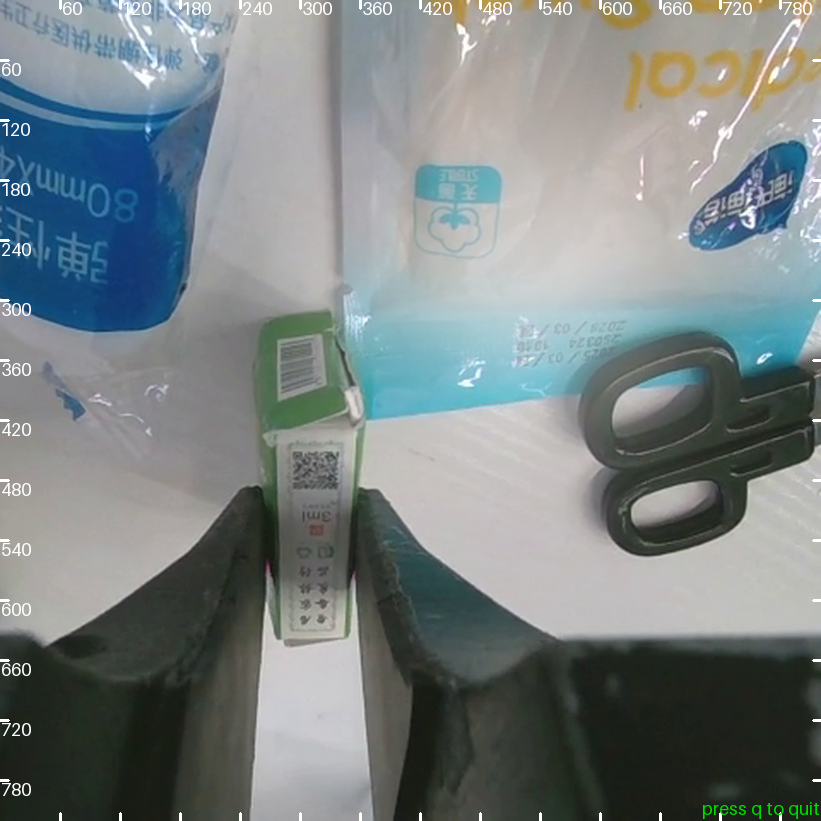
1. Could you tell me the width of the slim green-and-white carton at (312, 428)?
1.6 cm
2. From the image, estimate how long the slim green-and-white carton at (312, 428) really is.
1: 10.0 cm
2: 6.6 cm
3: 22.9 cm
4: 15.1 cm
2
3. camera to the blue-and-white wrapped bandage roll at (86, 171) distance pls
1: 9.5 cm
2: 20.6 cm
1
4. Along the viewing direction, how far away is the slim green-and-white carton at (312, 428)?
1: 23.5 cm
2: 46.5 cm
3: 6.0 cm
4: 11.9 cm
4
